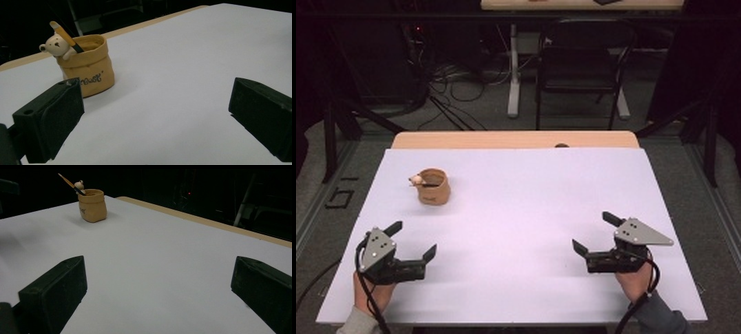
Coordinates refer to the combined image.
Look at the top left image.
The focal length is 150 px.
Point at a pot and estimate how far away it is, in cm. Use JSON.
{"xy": [86, 65], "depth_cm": 21.1}
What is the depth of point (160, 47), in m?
0.359
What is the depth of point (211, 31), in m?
0.406
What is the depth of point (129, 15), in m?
1.320
